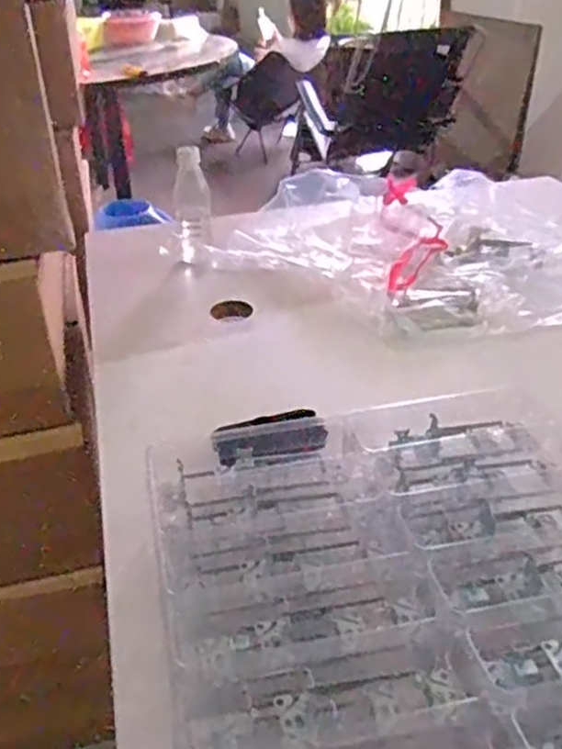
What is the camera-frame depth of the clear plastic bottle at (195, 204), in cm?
104.8
